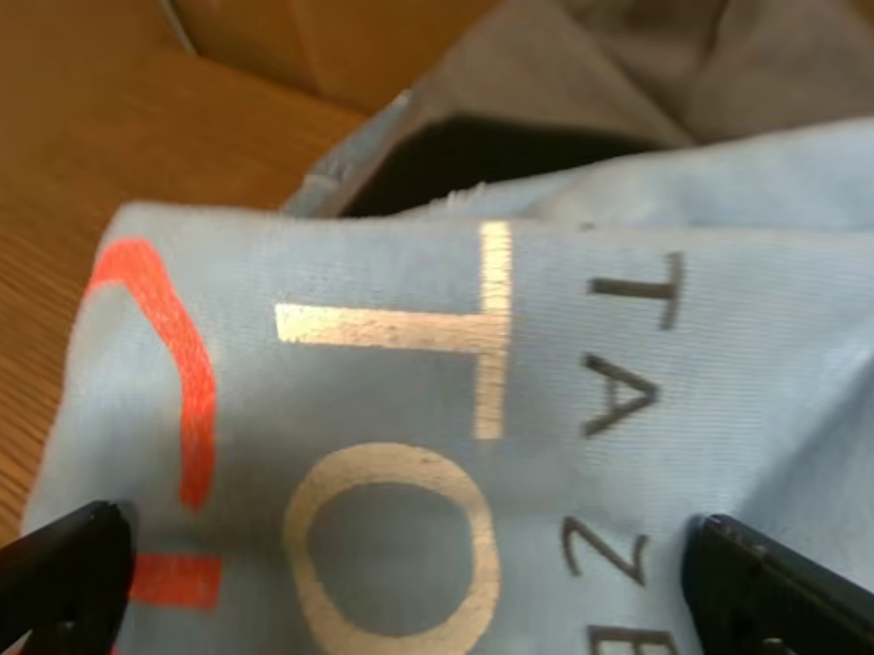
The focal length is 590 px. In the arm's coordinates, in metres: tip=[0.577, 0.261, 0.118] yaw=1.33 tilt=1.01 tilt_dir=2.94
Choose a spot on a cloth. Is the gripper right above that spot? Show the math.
Cloth: at (676, 73)
Spot straight below the gripper: (425, 617)
Error right in the image ~ 0.072 m
Error up in the image ~ 0.125 m
Image right, in the arm's axes = (cos(yaw), sin(yaw)) = (cos(1.33), sin(1.33)) = (0.238, 0.971)
Image up, in the arm's axes = (-sin(yaw), cos(yaw)) = (-0.971, 0.238)
Move = error right * image right + error up * image up = 0.072 * (0.238, 0.971) + 0.125 * (-0.971, 0.238) = (-0.104, 0.100) m
Target = tip + move = (0.577, 0.261) + (-0.104, 0.100) = (0.473, 0.361) m
Length of the move = sqrt((-0.104)**2 + 0.100**2) = 0.144 m
Lined up (within 0.02 m)? 0.144 >= 0.02, so no
